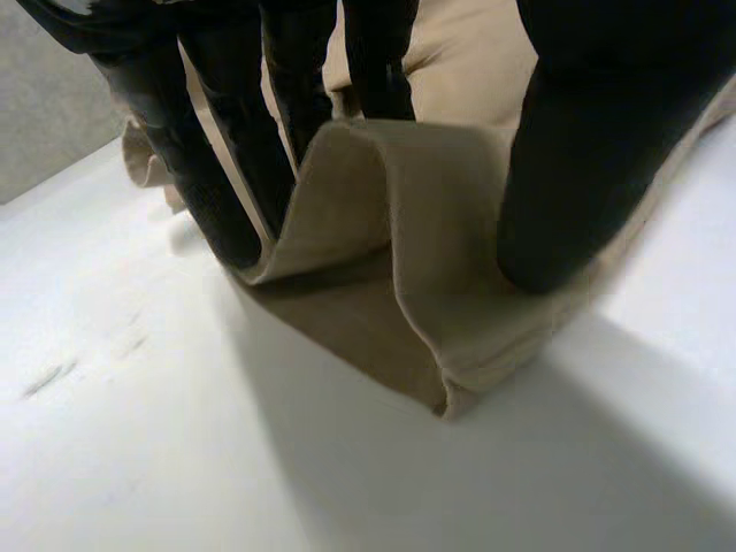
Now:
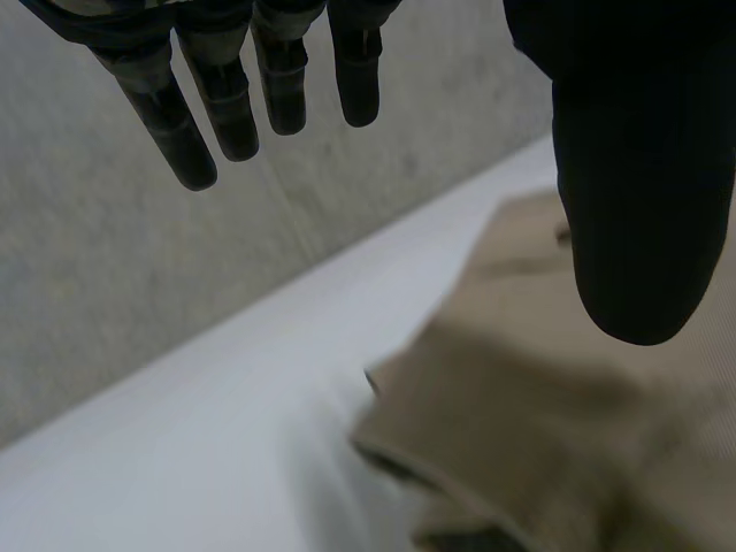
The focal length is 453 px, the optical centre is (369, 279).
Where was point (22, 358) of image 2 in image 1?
out of view
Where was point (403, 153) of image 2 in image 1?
out of view
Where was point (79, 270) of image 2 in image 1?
[21, 33]
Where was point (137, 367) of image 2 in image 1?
[100, 143]
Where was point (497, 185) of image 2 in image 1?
out of view
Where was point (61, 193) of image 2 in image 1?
out of view
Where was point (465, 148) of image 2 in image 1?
out of view
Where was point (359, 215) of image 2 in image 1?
out of view
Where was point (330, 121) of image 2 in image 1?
out of view
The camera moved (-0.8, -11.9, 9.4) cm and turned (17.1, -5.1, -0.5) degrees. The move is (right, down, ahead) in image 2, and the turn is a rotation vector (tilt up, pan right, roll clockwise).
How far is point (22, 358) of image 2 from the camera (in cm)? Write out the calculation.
Same point in image 1: out of view, so can't triangulate
Estimated depth ~ 57.9 cm
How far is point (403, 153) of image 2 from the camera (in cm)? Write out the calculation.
Same point in image 1: out of view, so can't triangulate
Estimated depth ~ 71.8 cm
